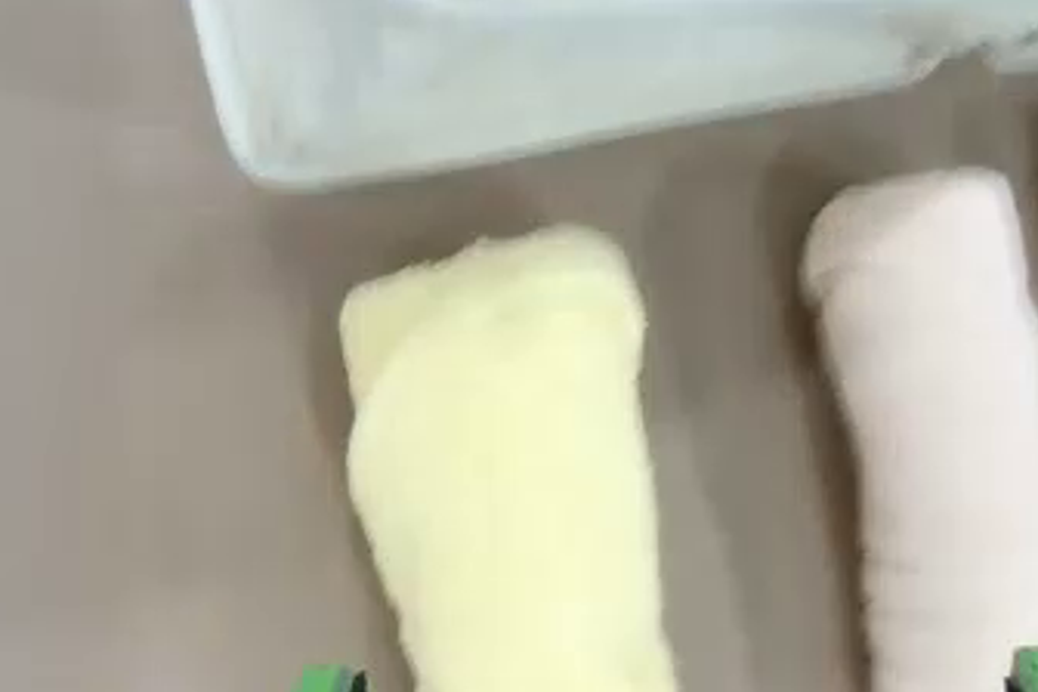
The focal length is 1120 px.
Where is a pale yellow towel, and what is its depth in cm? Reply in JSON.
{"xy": [498, 440], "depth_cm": 27.2}
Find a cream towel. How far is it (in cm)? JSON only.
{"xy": [937, 356], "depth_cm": 35.3}
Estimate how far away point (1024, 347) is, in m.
0.360
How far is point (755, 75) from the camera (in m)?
0.373
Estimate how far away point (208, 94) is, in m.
0.301
